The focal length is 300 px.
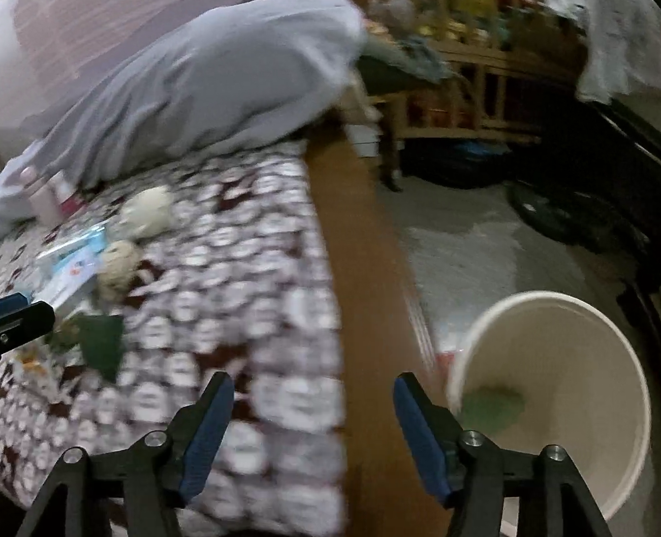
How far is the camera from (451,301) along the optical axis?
738 mm

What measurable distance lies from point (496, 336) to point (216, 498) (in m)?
0.32

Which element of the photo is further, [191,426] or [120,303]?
[120,303]

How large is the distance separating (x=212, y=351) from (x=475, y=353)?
257 mm

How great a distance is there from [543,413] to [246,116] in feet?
2.06

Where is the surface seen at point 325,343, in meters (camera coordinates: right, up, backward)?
(-0.003, -0.043, -0.172)

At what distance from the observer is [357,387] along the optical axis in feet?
0.55

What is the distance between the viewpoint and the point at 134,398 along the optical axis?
0.16 metres

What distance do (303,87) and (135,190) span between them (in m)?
0.34

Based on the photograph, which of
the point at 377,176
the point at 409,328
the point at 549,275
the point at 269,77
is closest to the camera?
the point at 409,328

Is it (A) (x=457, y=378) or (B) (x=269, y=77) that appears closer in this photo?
(A) (x=457, y=378)

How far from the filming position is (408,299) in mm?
209

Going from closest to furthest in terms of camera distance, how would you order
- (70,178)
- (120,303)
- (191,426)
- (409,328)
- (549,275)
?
1. (191,426)
2. (409,328)
3. (120,303)
4. (70,178)
5. (549,275)

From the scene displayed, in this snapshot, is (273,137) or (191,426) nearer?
(191,426)

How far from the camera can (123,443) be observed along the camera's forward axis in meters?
0.14

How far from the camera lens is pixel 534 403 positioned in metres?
0.39

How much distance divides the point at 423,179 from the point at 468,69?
477 mm

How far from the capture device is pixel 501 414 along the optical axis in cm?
40.0

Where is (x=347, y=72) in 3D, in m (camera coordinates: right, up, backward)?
(0.027, 0.257, -0.336)

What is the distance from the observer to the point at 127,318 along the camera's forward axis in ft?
0.74

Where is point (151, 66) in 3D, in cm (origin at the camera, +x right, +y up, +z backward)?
(-24.1, 29.6, -30.4)

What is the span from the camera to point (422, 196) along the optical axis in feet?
3.39

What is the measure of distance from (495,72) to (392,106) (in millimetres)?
388
